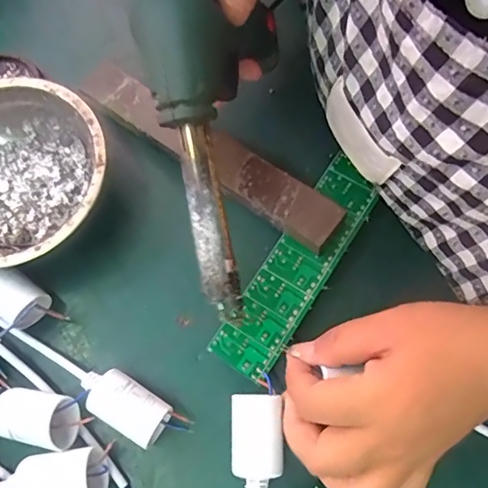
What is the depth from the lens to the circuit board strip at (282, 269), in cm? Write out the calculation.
Opposite edges: (361, 175), (233, 367)
Physical span across the line of sight ≈ 14.4 cm
Span in the image = sqrt((361 - 233)^2 + (367 - 175)^2) = 231 px
Focal length ≈ 470 px
Distance = focal length * physical span / span in the image = 470 * 14.4 / 231 = 29.3 cm
